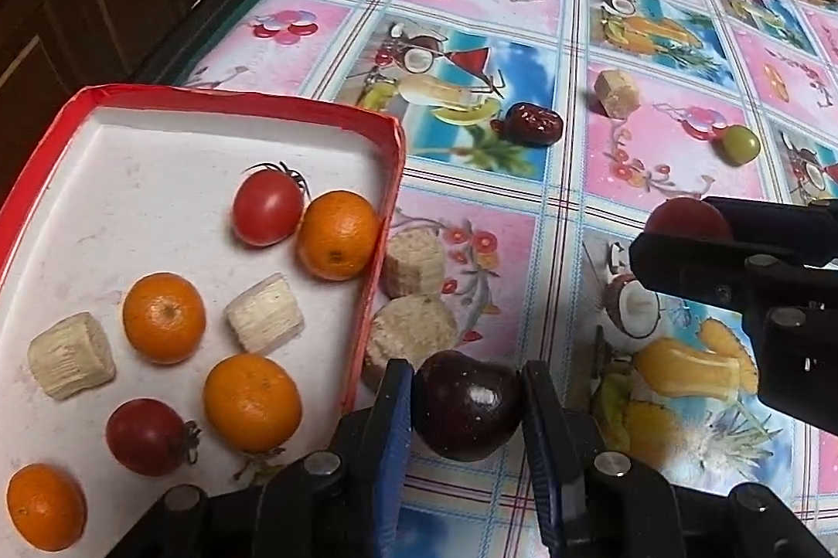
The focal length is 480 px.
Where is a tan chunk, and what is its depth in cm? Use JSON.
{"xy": [616, 92], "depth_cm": 25.5}
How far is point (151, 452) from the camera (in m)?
0.125
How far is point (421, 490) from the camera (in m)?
0.160
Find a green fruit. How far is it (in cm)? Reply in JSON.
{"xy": [740, 144], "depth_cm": 25.5}
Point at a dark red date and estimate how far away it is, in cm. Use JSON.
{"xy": [535, 124], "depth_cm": 23.8}
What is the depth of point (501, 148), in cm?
24.8
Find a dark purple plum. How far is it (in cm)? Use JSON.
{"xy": [468, 404], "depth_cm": 10.6}
